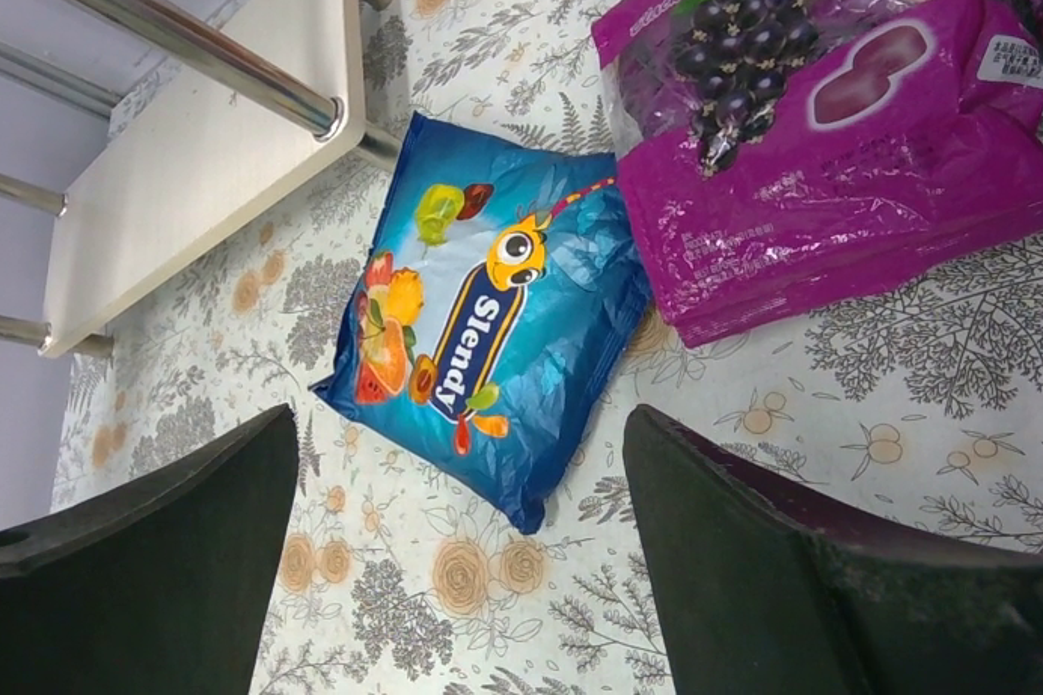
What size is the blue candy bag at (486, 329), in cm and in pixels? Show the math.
Real span ≈ 18.0 cm
Edges: (437, 465), (551, 153)
Span in the image = sqrt((551 - 437)^2 + (465 - 153)^2) = 332 px
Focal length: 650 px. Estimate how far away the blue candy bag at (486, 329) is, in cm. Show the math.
Distance = focal length * real span / span in the image = 650 * 18.0 / 332 = 35.2 cm
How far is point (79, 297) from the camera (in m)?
0.64
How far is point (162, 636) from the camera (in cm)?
8.3
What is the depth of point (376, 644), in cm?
38.7
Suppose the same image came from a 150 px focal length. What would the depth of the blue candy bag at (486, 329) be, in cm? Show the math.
Distance = focal length * real span / span in the image = 150 * 18.0 / 332 = 8.1 cm
